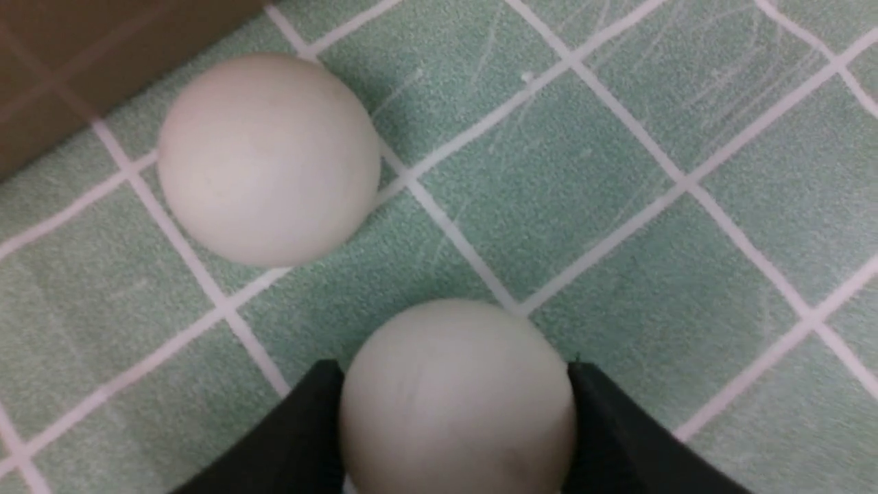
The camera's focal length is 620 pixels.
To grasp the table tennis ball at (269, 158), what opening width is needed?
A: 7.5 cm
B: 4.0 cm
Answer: B
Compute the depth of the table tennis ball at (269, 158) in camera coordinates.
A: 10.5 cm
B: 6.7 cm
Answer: A
